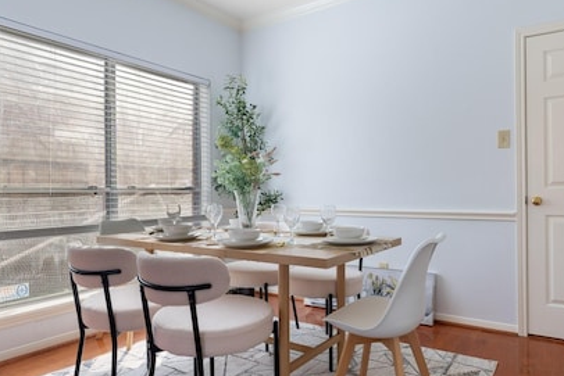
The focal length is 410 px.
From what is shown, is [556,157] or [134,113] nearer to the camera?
[556,157]

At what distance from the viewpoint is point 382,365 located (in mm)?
2240

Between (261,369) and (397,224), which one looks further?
(397,224)

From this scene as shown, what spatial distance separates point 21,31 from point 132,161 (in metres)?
1.08

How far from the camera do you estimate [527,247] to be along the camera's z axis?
2584 millimetres

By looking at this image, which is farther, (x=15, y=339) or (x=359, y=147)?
(x=359, y=147)

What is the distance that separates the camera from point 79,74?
2966 millimetres

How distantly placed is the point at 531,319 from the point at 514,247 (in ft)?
1.59

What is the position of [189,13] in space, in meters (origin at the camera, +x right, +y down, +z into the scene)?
(-0.79, -1.54, 3.67)

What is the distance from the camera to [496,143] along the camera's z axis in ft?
8.89

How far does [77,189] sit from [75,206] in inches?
4.5

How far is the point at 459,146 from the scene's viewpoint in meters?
2.87

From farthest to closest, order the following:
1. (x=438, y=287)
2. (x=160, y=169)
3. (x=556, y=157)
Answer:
(x=160, y=169), (x=438, y=287), (x=556, y=157)

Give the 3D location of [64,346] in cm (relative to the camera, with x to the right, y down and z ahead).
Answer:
(-139, 103, 277)

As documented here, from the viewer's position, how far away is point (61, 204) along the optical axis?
9.42 ft

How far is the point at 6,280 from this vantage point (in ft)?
8.65

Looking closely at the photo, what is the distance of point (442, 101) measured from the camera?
2.94 meters

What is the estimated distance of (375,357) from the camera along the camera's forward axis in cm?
236

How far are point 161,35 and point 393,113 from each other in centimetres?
200

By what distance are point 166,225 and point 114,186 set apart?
1.18m

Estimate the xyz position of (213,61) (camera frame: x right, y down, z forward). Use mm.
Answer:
(-629, -1190, 3907)

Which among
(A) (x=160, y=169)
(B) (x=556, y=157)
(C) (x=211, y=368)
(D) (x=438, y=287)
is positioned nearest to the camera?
(C) (x=211, y=368)

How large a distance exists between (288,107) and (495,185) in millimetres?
1969
